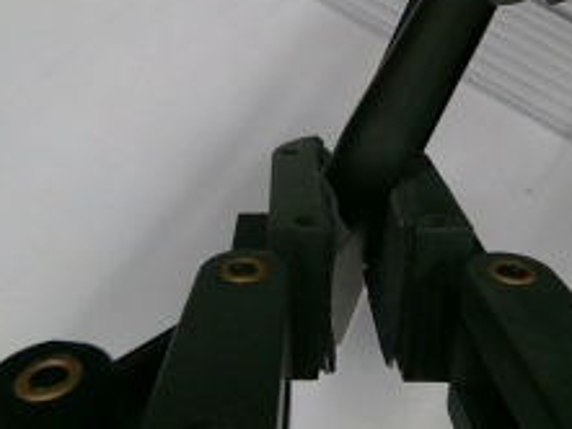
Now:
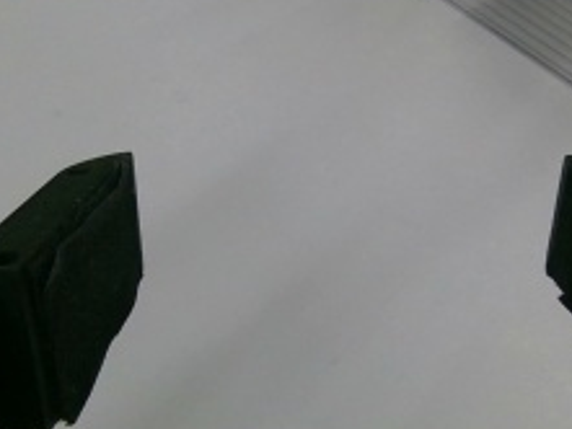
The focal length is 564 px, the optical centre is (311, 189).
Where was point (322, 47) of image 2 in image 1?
[136, 65]
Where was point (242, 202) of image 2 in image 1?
[64, 273]
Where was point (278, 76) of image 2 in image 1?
[89, 111]
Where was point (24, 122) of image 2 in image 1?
out of view
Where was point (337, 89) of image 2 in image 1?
[158, 114]
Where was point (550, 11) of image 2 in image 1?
out of view
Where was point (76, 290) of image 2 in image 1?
on the gripper
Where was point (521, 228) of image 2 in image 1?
hidden
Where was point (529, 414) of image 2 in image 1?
out of view
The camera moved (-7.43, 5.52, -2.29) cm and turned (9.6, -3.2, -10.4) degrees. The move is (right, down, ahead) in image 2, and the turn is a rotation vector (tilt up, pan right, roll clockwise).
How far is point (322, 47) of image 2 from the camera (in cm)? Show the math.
Match in image 1: (136, 65)
Lens distortion: small
Corrected for the turn = (136, 65) rotated by (-9.6, 3.2, 10.4) degrees = (190, 137)
Disparity in x = 190 − 322 = -132 px
Pixels from centre = 190 − 311 = -121 px
Depth = (focal length × move right − pixels from centre × move ahead) / disparity = (564 × (-7.43) − (-121) × (-2.29)) / (-132) = (-4190.52 − 277.09) / (-132) = -4467.61 / (-132) = 33.8 cm
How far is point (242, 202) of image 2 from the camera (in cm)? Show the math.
Match in image 1: (64, 273)
Lens distortion: small
Corrected for the turn = (64, 273) rotated by (-9.6, 3.2, 10.4) degrees = (74, 325)
Disparity in x = 74 − 242 = -168 px
Pixels from centre = 74 − 311 = -237 px
Depth = (focal length × move right − pixels from centre × move ahead) / disparity = (564 × (-7.43) − (-237) × (-2.29)) / (-168) = (-4190.52 − 542.73) / (-168) = -4733.25 / (-168) = 28.2 cm
